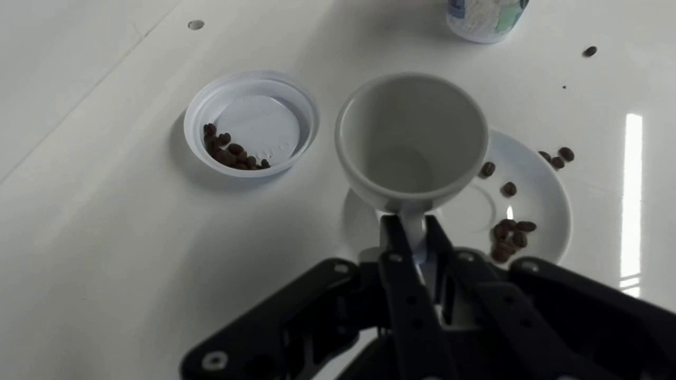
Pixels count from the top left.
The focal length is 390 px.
The width of the shallow white plastic dish at pixel (259,107) is 9cm.
Measured from the camera, the white saucer at pixel (479,207) is 25cm away.
